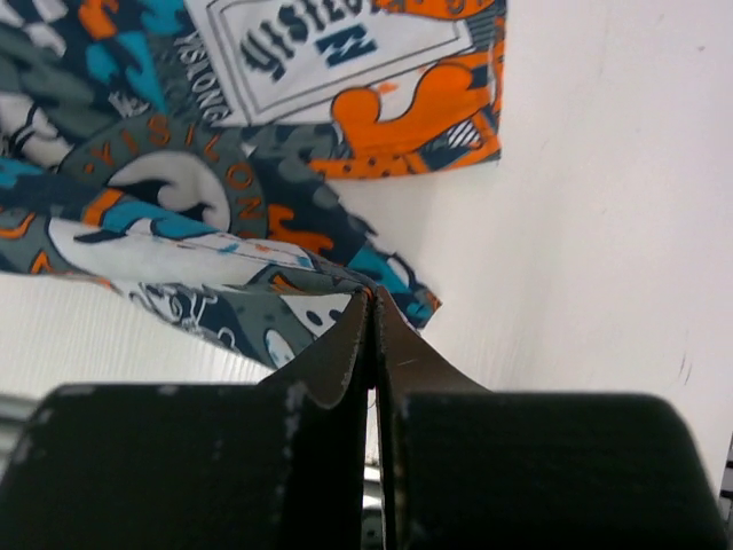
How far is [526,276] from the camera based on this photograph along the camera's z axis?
340 mm

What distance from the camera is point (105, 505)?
0.035 meters

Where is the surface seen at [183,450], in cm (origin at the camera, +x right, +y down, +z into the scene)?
(-1.3, 1.4, 3.7)

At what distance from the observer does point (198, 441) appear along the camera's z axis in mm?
38

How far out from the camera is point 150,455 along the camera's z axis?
37 millimetres

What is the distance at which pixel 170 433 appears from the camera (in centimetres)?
3.8

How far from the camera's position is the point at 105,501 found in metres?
0.035

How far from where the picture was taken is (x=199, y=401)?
0.128ft

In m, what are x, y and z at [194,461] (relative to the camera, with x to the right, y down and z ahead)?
(-0.012, 0.015, 0.037)

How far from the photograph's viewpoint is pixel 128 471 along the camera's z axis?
0.119ft

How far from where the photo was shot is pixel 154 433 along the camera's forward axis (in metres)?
0.038
